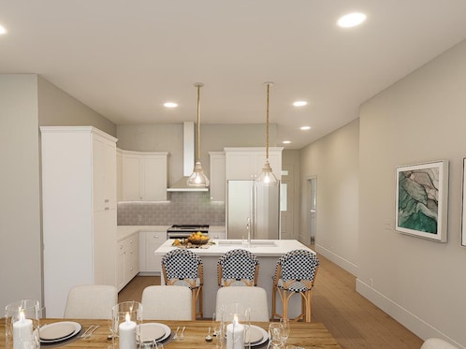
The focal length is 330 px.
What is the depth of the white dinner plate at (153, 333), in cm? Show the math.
Opposite edges: (139, 331), (171, 332)
Physical size ~ 17.5 cm
Size in the image = sqrt((171 - 139)**2 + (332 - 331)**2) = 32 px
Depth = focal length * physical size / size in the image = 330 * 17.5 / 32 = 180.5 cm
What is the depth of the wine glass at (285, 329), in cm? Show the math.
Opposite edges: (284, 318), (286, 343)
Physical size ~ 11.6 cm
Size in the image = sqrt((286 - 284)**2 + (343 - 318)**2) = 25 px
Depth = focal length * physical size / size in the image = 330 * 11.6 / 25 = 153.1 cm
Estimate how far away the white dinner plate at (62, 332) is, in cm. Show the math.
Opposite edges: (39, 335), (81, 327)
Physical size ~ 24.1 cm
Size in the image = sqrt((81 - 39)**2 + (335 - 327)**2) = 43 px
Depth = focal length * physical size / size in the image = 330 * 24.1 / 43 = 185.0 cm
